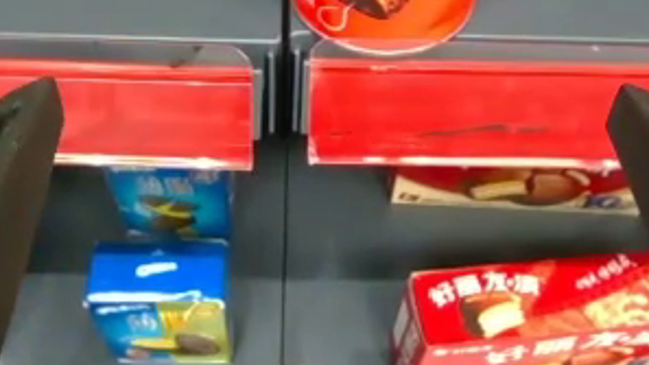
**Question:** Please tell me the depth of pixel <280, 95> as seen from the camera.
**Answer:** Approx. 26.4 cm.

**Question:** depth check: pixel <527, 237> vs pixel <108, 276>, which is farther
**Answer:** Pixel <527, 237>.

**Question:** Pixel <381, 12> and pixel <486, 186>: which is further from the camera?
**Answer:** Pixel <486, 186>.

